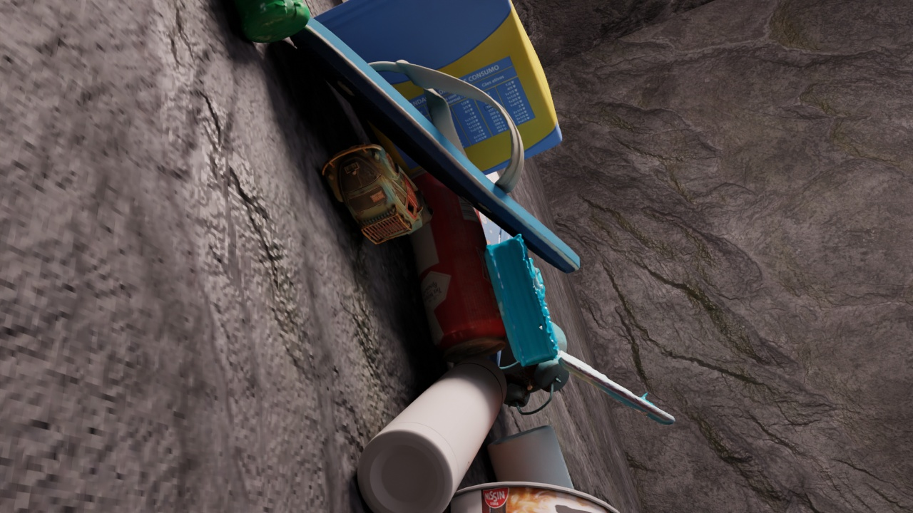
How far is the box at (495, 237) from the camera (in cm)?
68.6
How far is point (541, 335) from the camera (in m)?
0.52
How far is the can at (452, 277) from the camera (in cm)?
57.4
